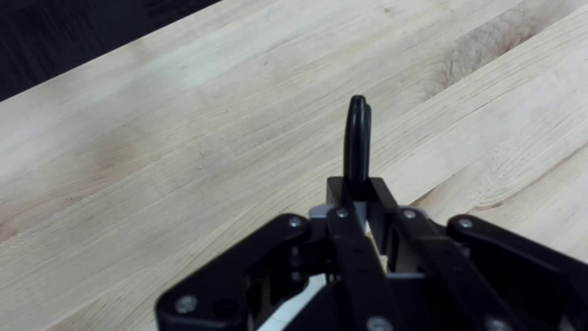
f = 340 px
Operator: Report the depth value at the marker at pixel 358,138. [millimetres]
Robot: approx. 159 mm
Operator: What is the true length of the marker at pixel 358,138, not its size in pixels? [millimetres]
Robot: approx. 43 mm
